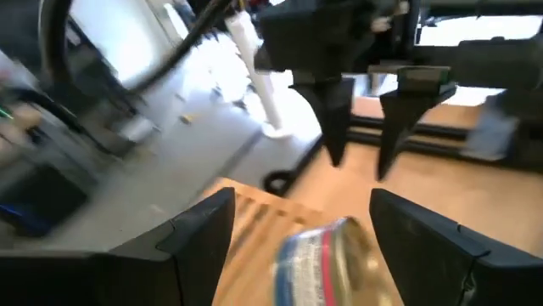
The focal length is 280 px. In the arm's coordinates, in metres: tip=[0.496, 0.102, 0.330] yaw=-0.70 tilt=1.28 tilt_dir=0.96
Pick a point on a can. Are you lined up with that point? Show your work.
Can: at (327, 275)
Going straight down, the gripper lands at: (322, 265)
Offset right in the picture: about 0.001 m
Offset up in the picture: about -0.006 m
Picture right, in the arm's axes = (cos(yaw), sin(yaw)) = (cos(-0.70), sin(-0.70)) = (0.765, -0.644)
Picture up, in the arm's axes = (-sin(yaw), cos(yaw)) = (0.644, 0.765)
Move = offset right * picture right + offset up * picture up = 0.001 * (0.765, -0.644) + (-0.006) * (0.644, 0.765) = (-0.003, -0.005) m
Target = tip + move = (0.496, 0.102) + (-0.003, -0.005) = (0.493, 0.097) m
Distance to move = sqrt((-0.003)^2 + (-0.005)^2) = 0.006 m
Lined up (within 0.02 m)? 0.006 < 0.02, so yes
